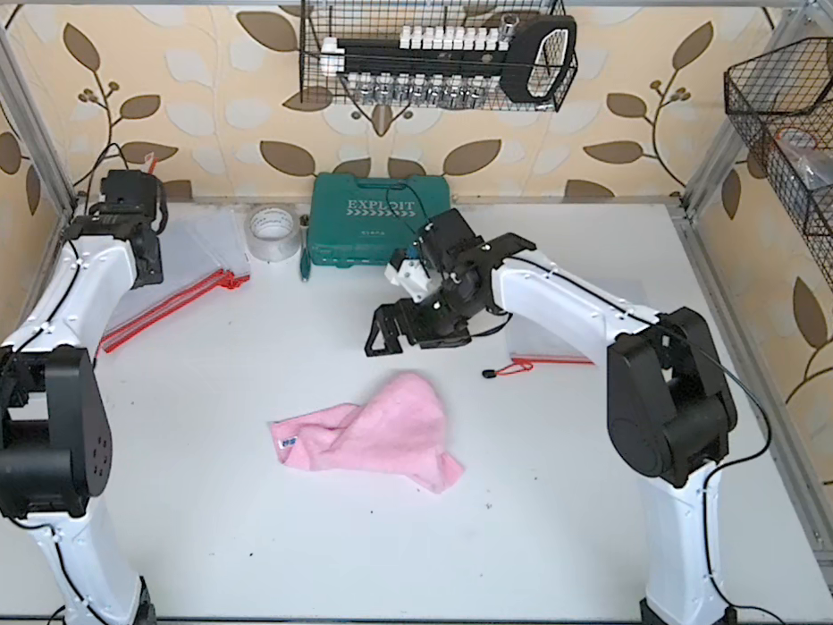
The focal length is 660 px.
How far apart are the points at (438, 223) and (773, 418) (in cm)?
62.8
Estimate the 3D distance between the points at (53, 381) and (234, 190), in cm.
79.6
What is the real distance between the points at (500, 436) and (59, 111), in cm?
88.3
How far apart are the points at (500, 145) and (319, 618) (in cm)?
80.6
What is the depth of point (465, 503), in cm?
90.3
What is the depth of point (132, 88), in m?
1.085
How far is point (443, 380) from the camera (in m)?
0.983
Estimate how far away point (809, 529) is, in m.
0.872
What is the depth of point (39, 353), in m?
0.512
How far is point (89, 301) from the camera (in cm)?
57.9
